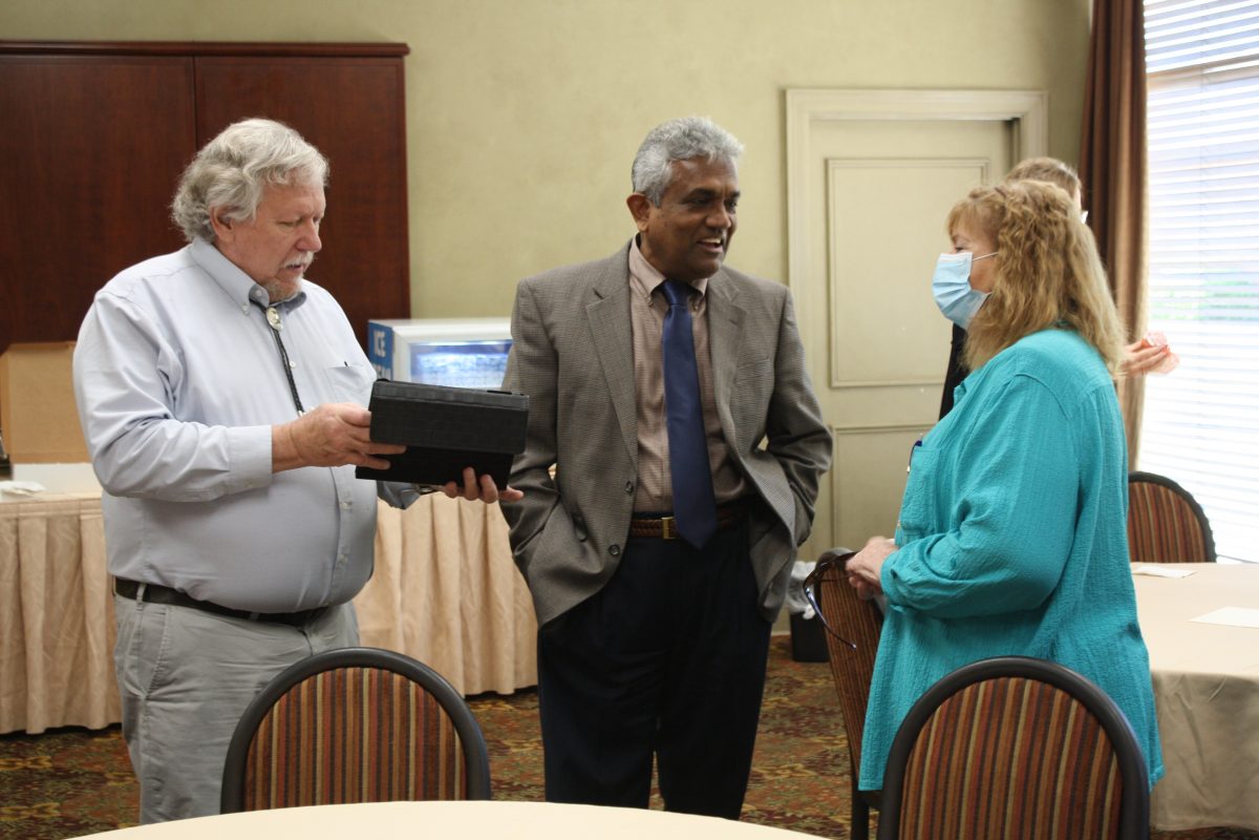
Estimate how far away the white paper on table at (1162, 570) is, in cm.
324.8
